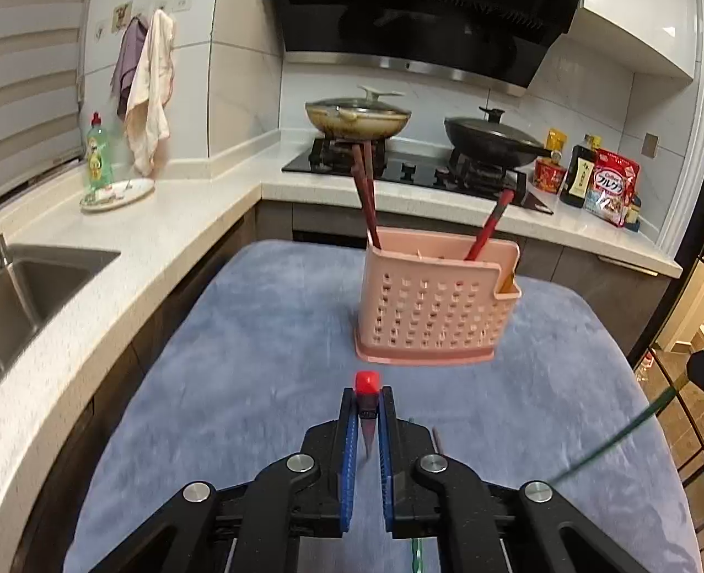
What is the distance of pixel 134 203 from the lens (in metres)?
0.640

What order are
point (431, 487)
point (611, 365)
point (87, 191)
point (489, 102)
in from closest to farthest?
point (431, 487) < point (611, 365) < point (87, 191) < point (489, 102)

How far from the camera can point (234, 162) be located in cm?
88.3

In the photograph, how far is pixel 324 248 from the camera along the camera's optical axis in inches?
24.88

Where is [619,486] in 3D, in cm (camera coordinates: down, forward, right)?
(22.7, 24.8, 31.0)

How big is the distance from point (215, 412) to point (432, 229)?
65.0 centimetres

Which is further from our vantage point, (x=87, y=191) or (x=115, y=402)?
(x=87, y=191)

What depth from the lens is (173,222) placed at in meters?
0.554

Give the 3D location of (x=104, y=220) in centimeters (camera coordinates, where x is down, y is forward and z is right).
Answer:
(-14.6, 56.2, -51.7)

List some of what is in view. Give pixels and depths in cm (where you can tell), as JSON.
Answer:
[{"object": "pink perforated utensil holder", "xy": [434, 309], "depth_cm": 36.1}, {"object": "sink", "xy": [7, 303]}, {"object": "red chopstick", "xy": [367, 384]}, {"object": "cloth-covered table", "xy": [255, 337], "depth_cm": 41.4}]

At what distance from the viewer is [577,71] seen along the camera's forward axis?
3.097 ft

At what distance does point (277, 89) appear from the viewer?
3.679 ft

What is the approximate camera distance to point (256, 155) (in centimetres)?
101.5

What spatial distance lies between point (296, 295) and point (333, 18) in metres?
0.985

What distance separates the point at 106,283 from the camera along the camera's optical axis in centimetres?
38.4

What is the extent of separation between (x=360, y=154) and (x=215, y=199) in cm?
44.5

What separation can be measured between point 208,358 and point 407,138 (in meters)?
1.146

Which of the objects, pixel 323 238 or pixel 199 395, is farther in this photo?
pixel 323 238
